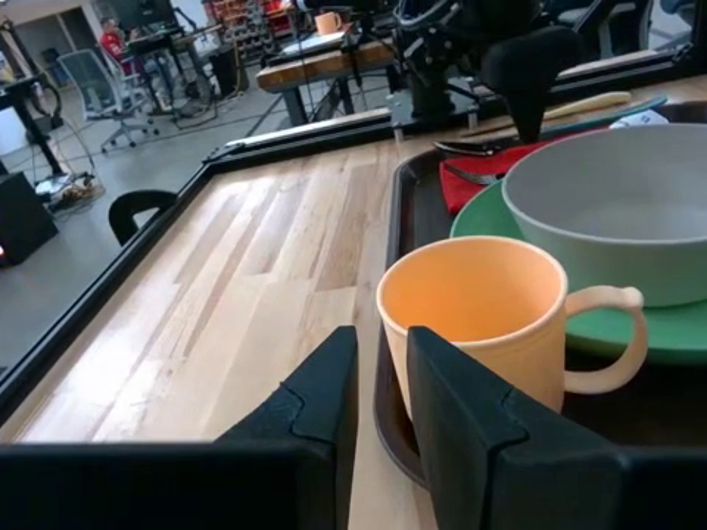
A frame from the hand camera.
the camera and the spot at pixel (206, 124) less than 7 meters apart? yes
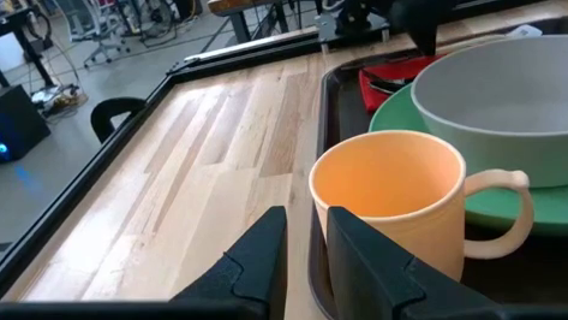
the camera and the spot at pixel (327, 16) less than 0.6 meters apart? no
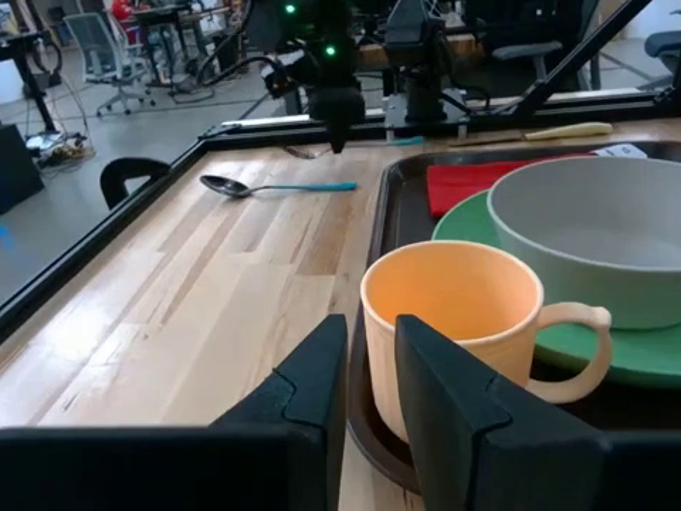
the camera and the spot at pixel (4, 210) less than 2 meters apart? no
